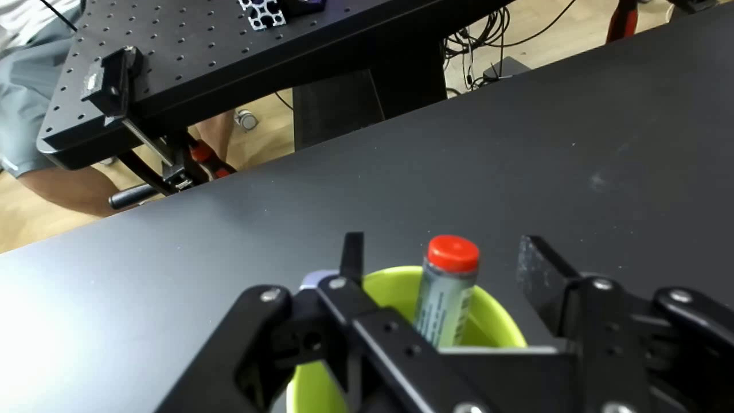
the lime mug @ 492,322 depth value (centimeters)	14.9
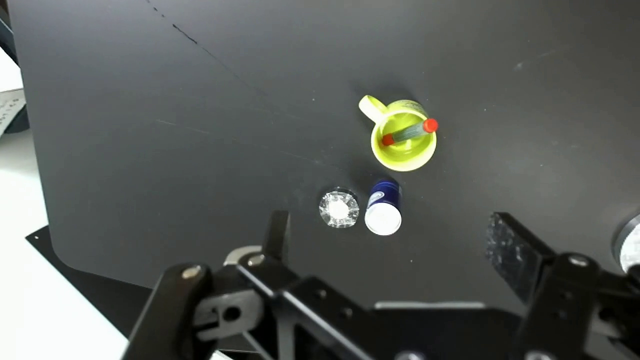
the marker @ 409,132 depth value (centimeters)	50.3
